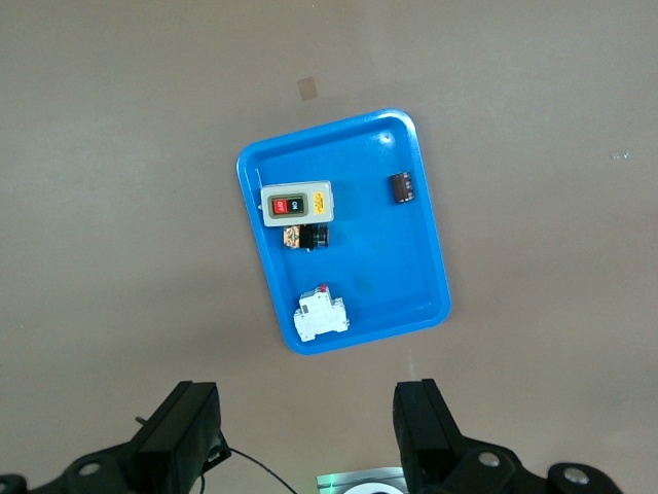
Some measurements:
[request] What distance separates the blue tray from the camera?
[reply] about 62.8 cm
[request] Find the true width of the blue tray.
[reply] about 26.2 cm
